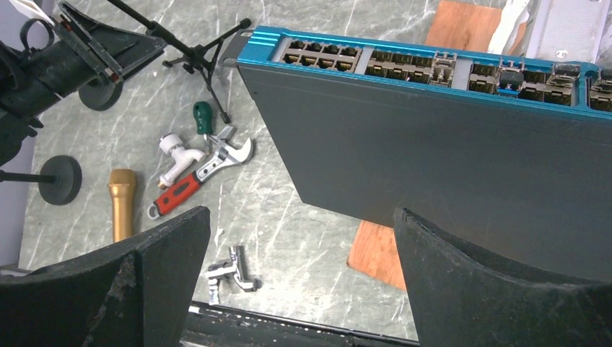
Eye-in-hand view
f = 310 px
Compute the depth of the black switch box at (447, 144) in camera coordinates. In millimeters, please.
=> 241 millimetres
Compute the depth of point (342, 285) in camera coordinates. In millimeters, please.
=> 495 millimetres
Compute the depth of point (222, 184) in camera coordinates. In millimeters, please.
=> 572 millimetres
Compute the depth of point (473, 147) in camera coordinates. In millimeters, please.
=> 233 millimetres
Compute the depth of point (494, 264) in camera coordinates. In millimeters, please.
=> 78 millimetres
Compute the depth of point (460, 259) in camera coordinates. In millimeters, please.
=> 82 millimetres
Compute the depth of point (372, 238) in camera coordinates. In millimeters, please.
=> 478 millimetres
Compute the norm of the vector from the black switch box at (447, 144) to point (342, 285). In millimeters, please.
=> 329 millimetres
